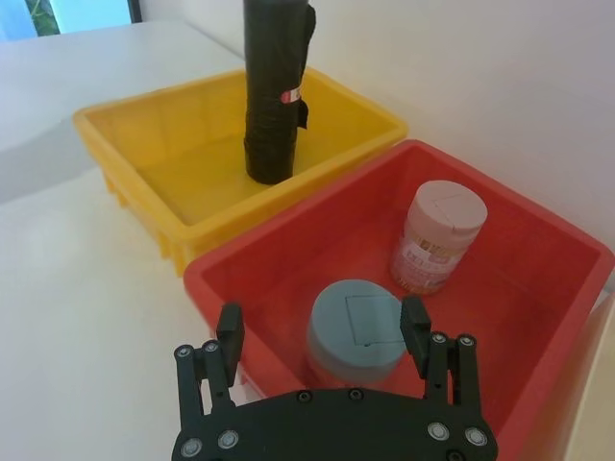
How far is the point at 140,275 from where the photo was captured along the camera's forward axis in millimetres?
289

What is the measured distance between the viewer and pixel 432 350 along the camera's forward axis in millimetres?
143

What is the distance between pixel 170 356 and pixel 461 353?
187mm

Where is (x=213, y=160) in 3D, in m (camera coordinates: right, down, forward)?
(-0.097, -0.072, 0.390)

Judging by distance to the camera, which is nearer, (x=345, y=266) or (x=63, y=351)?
(x=63, y=351)

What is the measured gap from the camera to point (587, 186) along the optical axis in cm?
31.9

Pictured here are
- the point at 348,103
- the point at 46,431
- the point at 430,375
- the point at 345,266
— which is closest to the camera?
the point at 430,375

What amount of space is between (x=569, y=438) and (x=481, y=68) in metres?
0.29

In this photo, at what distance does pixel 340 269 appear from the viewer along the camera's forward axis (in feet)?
1.02

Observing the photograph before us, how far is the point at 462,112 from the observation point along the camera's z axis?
365 millimetres

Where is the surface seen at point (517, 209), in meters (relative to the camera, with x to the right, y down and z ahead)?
(0.163, -0.016, 0.293)

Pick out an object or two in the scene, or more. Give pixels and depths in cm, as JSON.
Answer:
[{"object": "red bin", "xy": [539, 385], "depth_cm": 18.7}, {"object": "blue-capped jar", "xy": [357, 326], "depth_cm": 18.4}]

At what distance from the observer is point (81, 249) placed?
0.986ft

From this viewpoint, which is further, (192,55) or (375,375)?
(192,55)

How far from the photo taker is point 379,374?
0.18m

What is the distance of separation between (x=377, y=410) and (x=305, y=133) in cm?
36.7

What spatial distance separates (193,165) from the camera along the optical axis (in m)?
0.38

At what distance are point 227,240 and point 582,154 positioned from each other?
296mm
